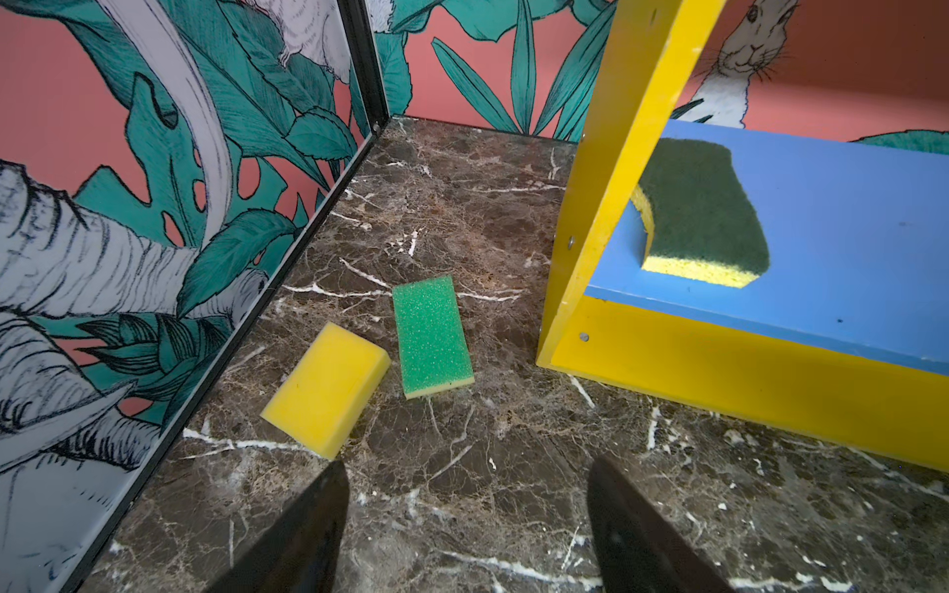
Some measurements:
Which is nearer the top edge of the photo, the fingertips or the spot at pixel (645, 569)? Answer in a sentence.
The fingertips are closer to the top edge than the spot at pixel (645, 569).

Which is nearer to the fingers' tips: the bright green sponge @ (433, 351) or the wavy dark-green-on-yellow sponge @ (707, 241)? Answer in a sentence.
Considering the bright green sponge @ (433, 351) and the wavy dark-green-on-yellow sponge @ (707, 241), the one nearest the gripper tips turns out to be the wavy dark-green-on-yellow sponge.

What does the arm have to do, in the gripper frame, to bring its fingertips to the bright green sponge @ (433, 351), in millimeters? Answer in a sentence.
Go 28 millimeters to the left, 115 millimeters down and 210 millimeters forward.

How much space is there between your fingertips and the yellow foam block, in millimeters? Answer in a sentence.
The yellow foam block is located 247 millimeters from the end effector's fingertips.

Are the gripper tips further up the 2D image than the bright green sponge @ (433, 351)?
No.

